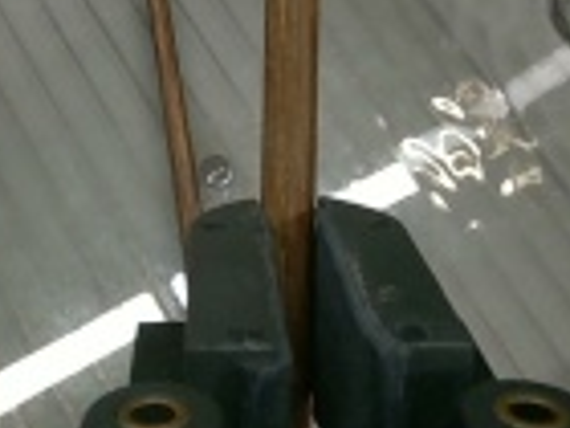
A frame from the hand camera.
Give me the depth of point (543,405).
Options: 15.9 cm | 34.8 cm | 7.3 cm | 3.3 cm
7.3 cm
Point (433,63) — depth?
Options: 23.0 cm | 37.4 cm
23.0 cm
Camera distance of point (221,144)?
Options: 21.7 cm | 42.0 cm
21.7 cm
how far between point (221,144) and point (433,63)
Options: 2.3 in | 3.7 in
2.3 in
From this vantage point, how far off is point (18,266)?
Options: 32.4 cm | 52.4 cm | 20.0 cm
20.0 cm
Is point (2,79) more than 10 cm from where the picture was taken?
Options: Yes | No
Yes
